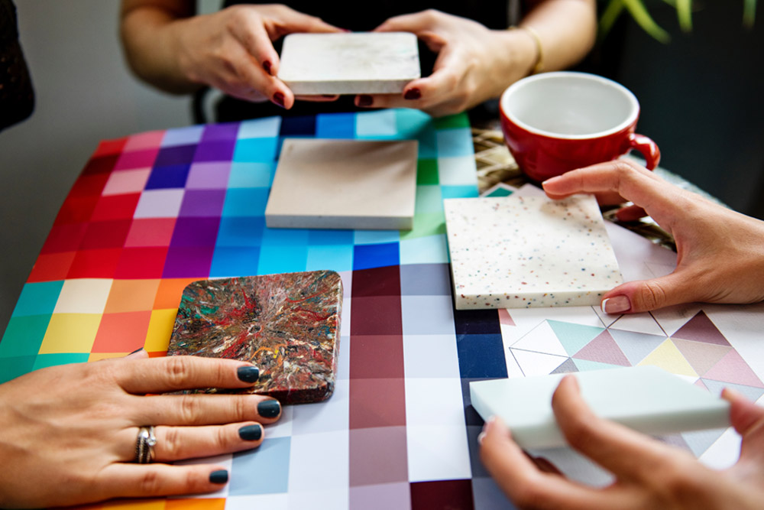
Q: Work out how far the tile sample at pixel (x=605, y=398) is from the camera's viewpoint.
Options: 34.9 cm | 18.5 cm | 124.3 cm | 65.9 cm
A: 34.9 cm
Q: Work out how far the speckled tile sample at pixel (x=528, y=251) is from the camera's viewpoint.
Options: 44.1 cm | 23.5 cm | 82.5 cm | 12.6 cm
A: 44.1 cm
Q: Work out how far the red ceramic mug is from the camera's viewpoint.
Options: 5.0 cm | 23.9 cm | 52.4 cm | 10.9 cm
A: 52.4 cm
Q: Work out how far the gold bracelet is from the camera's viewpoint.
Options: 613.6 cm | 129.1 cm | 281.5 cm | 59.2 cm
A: 59.2 cm
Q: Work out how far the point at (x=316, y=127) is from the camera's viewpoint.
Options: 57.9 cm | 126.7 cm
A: 57.9 cm
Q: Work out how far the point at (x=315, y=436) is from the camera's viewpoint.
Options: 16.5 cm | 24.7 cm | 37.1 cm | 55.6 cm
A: 37.1 cm
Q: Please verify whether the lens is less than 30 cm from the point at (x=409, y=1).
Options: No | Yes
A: No
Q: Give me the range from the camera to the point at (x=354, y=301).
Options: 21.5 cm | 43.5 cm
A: 43.5 cm
